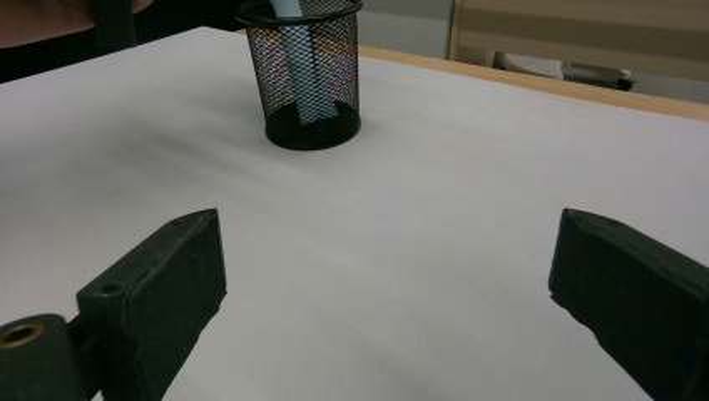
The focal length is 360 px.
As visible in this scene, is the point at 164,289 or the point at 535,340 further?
the point at 535,340

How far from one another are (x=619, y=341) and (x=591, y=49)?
55.45 inches

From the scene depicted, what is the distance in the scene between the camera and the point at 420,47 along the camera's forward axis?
1466mm

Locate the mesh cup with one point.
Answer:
(305, 76)

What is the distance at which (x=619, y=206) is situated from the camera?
22.3cm

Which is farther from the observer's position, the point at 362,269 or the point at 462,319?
the point at 362,269

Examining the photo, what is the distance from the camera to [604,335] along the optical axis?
0.078m

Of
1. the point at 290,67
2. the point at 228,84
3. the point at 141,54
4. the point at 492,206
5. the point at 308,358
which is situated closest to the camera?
the point at 308,358

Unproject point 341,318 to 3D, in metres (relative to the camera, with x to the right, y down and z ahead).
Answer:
(-0.006, 0.056, 0.171)

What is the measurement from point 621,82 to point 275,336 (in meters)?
2.116

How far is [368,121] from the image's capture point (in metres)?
0.324

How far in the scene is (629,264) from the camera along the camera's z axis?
7.1cm

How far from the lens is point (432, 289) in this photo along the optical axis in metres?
0.181

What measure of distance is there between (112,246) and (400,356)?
17.7cm

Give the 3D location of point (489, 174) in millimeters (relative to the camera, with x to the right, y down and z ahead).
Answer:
(95, -18, 255)

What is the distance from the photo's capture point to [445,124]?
0.313 m

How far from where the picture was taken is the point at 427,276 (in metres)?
0.188

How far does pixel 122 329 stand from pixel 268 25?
0.219 metres
